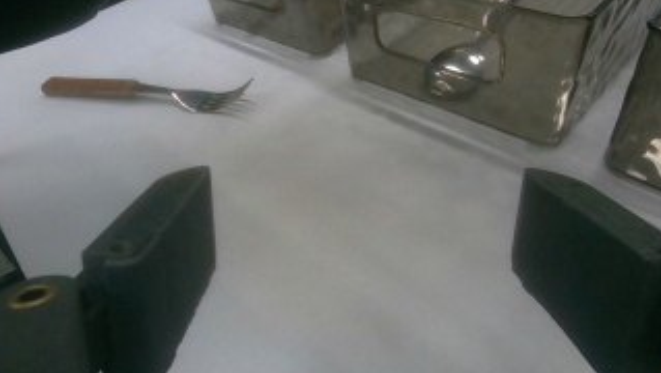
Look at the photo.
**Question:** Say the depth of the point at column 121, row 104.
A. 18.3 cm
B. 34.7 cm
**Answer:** B

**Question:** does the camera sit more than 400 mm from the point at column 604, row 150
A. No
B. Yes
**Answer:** A

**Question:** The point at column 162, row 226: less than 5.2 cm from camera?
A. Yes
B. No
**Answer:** B

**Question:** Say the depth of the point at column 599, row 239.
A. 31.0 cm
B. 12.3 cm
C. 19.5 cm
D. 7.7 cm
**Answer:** D

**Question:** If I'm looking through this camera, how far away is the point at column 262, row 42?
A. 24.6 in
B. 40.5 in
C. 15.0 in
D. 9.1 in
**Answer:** C

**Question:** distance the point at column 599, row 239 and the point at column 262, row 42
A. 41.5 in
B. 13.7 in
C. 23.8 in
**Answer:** B

